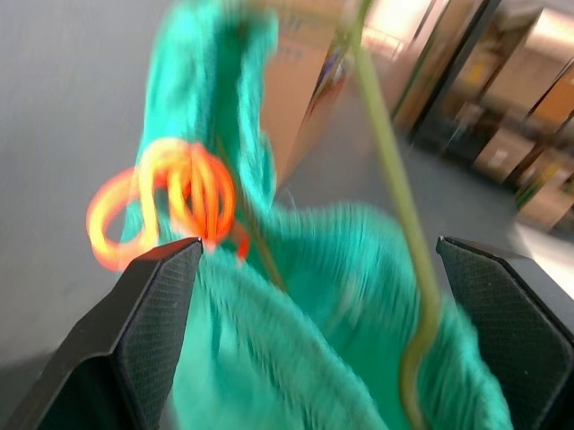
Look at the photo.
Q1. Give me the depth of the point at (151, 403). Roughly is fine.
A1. 71 mm, roughly.

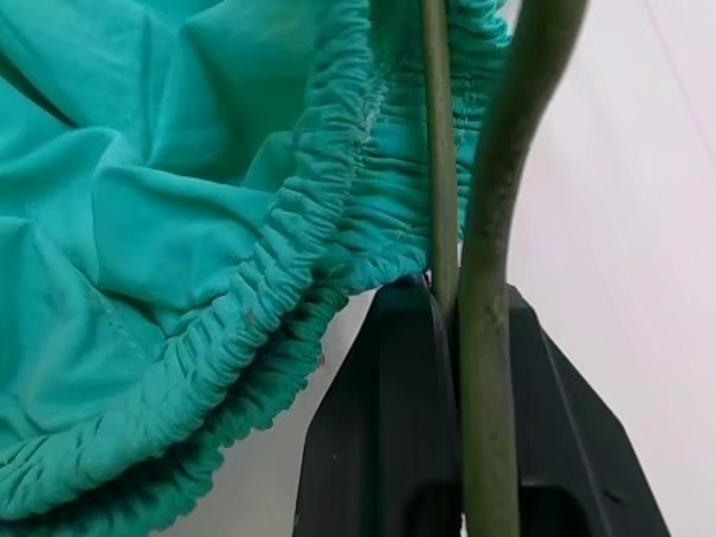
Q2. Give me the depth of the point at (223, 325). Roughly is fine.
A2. 77 mm, roughly.

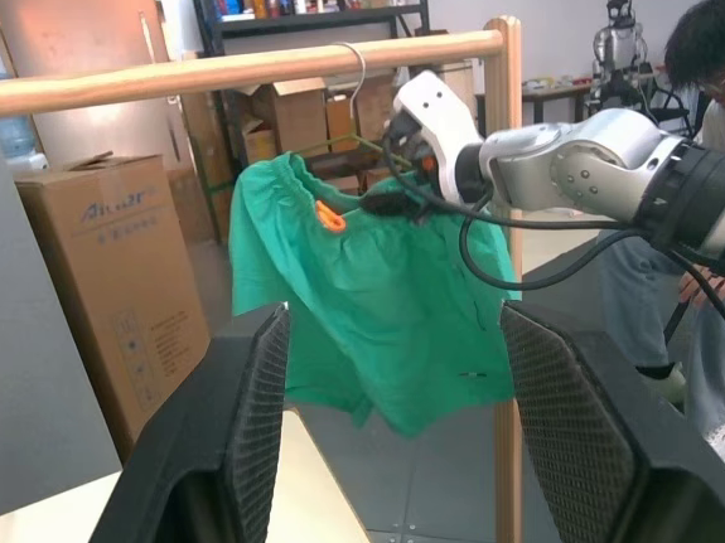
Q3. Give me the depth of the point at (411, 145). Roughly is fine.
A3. 390 mm, roughly.

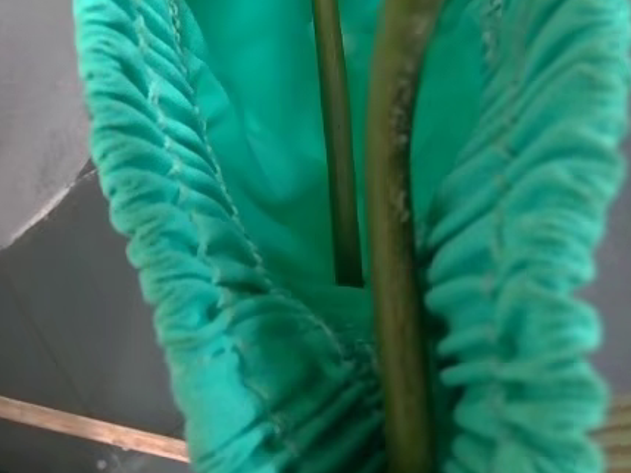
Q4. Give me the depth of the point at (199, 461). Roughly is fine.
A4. 69 mm, roughly.

